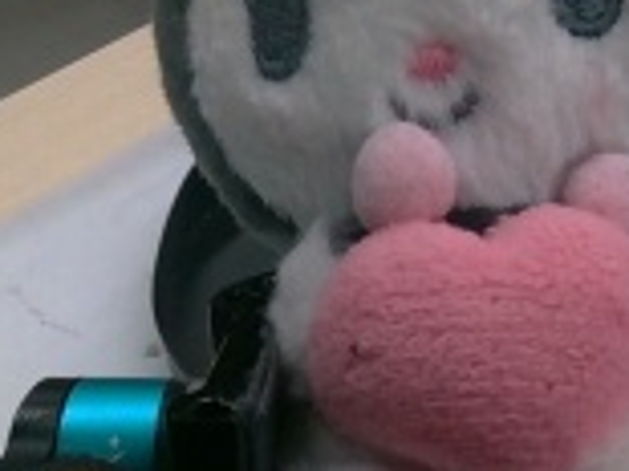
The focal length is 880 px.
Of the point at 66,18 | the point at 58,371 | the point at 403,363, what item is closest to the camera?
the point at 403,363

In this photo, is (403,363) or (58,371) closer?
(403,363)

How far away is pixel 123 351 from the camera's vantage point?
0.322m

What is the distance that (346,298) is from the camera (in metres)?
0.060

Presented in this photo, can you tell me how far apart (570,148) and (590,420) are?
0.021 meters

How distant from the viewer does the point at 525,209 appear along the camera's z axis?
0.067 meters

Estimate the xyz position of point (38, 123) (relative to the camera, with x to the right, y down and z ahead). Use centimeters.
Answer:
(-12.8, -5.1, 42.9)

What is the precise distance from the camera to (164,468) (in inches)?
3.15

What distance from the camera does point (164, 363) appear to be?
31.8cm

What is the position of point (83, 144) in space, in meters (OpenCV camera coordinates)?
(-0.105, -0.041, 0.417)

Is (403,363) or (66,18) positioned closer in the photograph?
(403,363)

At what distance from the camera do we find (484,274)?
0.059 m

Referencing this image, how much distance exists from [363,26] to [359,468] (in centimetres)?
3.4

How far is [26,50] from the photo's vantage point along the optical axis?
1.482m

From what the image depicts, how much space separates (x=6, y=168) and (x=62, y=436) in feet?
1.148

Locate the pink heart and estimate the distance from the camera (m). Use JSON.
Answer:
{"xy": [484, 355], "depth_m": 0.058}

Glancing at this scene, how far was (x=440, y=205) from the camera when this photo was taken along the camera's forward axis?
0.064 m

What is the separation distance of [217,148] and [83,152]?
35.1cm
